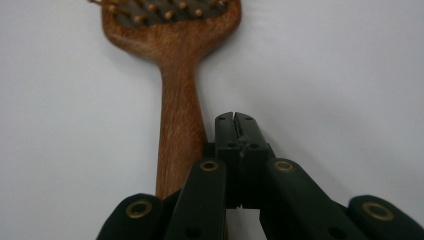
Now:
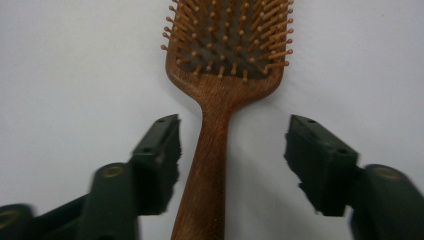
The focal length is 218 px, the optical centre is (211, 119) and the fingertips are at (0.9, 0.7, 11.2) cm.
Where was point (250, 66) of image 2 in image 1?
[202, 3]
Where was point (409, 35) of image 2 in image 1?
out of view
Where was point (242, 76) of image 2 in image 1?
[196, 18]
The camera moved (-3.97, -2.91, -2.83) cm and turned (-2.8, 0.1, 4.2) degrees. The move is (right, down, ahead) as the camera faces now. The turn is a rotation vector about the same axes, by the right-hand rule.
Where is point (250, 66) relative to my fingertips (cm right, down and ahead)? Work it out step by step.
In image 1: (202, 3)
Lens distortion: small
With the camera's turn undone = (202, 3) rotated by (2.8, -0.1, -4.2) degrees = (192, -10)
Shift in y = -10 - 66 = -76 px
Pixels from centre = -10 - 119 = -129 px
Depth = (focal length × move down - pixels from centre × move ahead) / shift = (218 × (-2.91) - (-129) × (-2.83)) / (-76) = (-634.38 - 365.07) / (-76) = -999.45 / (-76) = 13.2 cm
Right of the camera = (x - centre x) × depth / focal length = (250 - 211) × 13.2 / 218 = 2.4 cm
Down from the camera = (y - centre y) × depth / focal length = (66 - 119) × 13.2 / 218 = -3.2 cm
From the fingertips = (right, down, depth) - fingertips = (2.4, -3.2, 13.2) - (0.9, 0.7, 11.2) = (1.5, -3.9, 2.0) cm
Between the fingers? no
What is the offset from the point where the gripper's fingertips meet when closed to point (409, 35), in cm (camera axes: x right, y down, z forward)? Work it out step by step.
In image 1: out of view, so can't triangulate
Depth ≈ 16.6 cm
Right of the camera ≈ 15.2 cm
Down from the camera ≈ -6.5 cm
From the fingertips = (right, down, depth) - fingertips = (15.2, -6.5, 16.6) - (0.9, 0.7, 11.2) = (14.3, -7.2, 5.4) cm
Between the fingers? no
